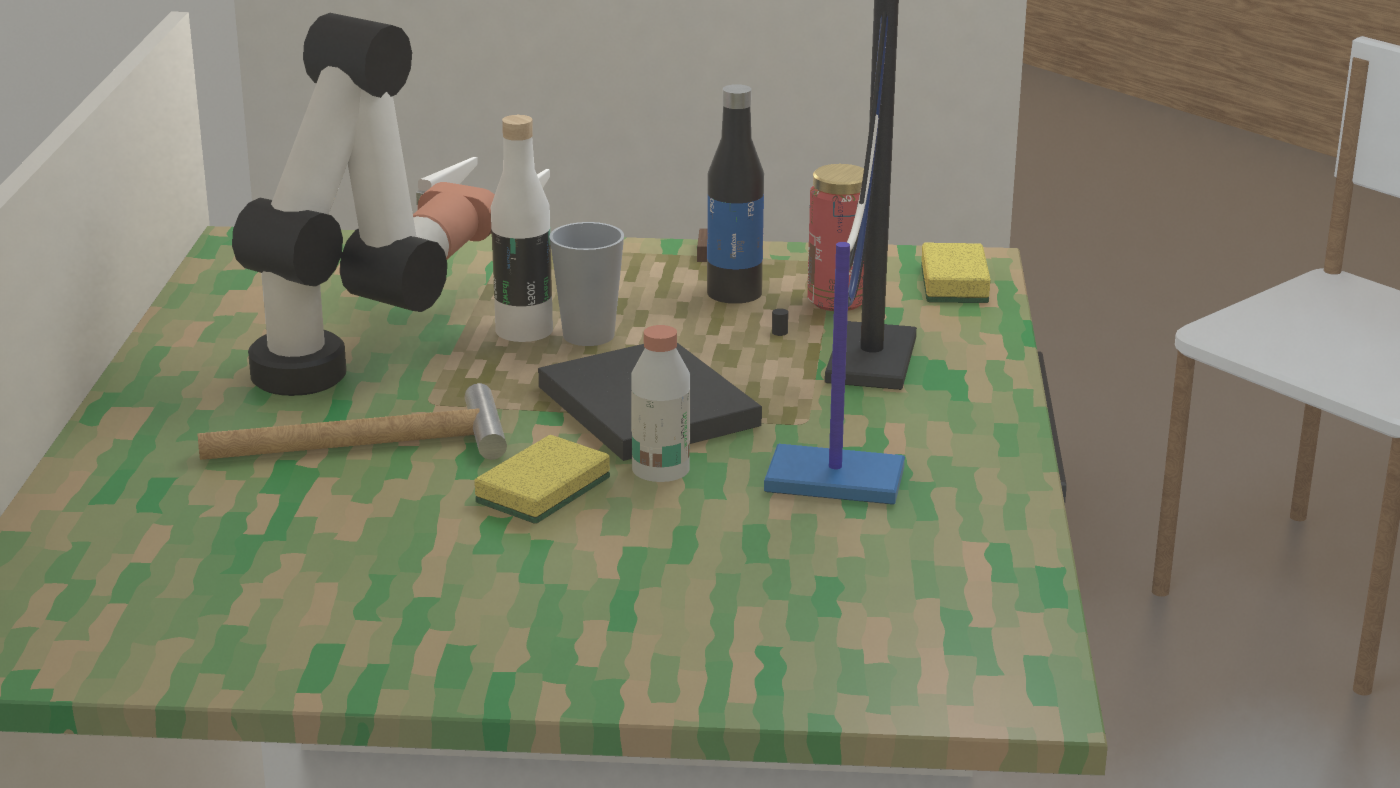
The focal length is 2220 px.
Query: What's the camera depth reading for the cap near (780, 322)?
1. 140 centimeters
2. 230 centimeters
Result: 2
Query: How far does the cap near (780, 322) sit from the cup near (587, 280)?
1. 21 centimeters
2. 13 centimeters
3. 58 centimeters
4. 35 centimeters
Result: 1
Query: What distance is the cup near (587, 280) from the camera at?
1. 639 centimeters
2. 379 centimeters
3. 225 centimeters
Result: 3
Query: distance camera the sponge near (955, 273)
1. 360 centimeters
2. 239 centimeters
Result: 2
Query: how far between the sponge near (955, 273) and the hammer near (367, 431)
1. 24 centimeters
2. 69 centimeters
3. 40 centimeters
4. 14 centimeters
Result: 2
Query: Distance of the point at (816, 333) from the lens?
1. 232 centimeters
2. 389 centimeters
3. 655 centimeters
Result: 1
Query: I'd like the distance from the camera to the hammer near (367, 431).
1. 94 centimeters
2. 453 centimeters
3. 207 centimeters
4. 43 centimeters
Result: 3
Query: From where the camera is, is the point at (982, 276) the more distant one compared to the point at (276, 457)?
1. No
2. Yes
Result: 2
